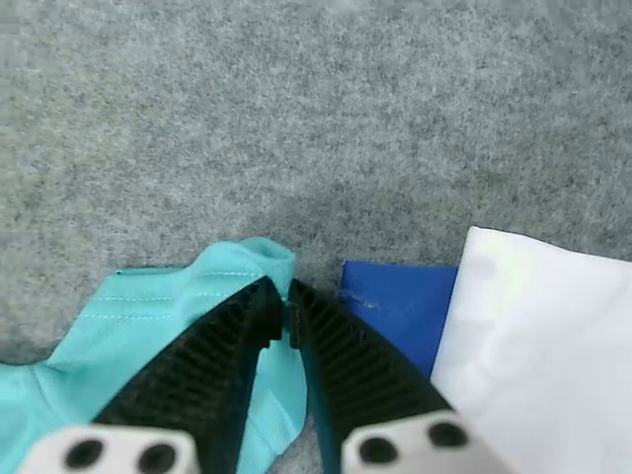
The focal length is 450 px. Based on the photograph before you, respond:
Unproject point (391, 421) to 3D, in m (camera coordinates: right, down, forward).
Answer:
(0.015, 0.035, 0.083)

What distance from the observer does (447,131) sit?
17.7 cm

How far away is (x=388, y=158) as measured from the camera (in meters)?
0.177

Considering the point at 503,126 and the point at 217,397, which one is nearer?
the point at 217,397

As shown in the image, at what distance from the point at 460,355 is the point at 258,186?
0.096 m

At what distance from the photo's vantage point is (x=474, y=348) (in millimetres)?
154

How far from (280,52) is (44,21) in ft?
0.293

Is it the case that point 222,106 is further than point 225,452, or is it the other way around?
point 222,106

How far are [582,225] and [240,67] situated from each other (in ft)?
0.491

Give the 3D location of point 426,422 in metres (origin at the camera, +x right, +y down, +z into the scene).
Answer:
(0.021, 0.034, 0.081)

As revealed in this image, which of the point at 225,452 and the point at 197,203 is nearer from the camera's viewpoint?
the point at 225,452

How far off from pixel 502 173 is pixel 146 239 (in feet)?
0.467

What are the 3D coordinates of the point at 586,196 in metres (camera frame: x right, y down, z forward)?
(0.111, -0.014, 0.182)

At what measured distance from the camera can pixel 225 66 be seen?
173mm

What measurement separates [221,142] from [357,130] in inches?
2.10

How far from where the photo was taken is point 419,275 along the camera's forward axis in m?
0.169

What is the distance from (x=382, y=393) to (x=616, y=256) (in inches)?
5.74

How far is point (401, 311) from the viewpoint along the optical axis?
168 millimetres

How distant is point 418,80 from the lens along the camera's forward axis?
17.6 cm

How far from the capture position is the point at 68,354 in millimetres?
158

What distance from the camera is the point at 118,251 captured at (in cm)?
17.5
